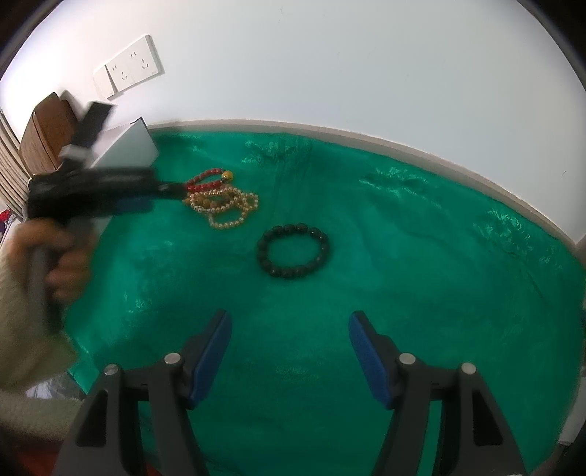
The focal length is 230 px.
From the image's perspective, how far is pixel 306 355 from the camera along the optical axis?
0.196 metres

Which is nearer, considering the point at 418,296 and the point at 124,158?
the point at 418,296

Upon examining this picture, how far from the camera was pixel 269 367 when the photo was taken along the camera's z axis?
0.194 m

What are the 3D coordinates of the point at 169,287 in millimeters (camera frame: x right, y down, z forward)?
(-143, 41, 240)

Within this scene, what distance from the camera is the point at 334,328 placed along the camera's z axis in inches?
8.12

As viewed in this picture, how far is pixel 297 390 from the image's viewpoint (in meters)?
0.181

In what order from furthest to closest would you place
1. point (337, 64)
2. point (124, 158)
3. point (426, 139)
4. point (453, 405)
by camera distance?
point (124, 158), point (426, 139), point (337, 64), point (453, 405)

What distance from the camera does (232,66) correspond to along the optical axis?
236 mm

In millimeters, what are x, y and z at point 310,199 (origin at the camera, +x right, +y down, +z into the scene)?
(27, -69, 282)

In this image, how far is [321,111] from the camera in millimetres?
268

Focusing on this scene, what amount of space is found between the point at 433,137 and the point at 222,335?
0.326 m

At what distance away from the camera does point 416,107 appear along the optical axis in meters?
0.206

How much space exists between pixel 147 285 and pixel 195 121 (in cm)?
30.6

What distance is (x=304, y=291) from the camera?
228 millimetres

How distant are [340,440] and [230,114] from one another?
1.525 feet

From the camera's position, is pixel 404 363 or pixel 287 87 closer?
pixel 404 363

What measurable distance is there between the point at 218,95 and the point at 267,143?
0.127 meters
